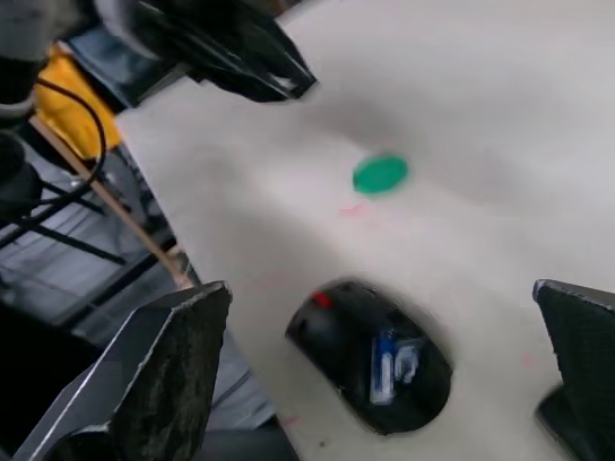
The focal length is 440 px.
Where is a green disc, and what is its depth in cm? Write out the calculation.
Pixel: (380, 173)
Edges: (353, 181), (407, 166)
Size in pixels = sqrt((407 - 353)^2 + (181 - 166)^2) = 56 px
True size ≈ 4.4 cm
Distance from the camera = focal length * true size / size in pixels = 440 * 4.4 / 56 = 34.6 cm
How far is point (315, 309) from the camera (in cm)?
25.6
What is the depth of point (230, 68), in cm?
19.8
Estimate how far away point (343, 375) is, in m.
0.231
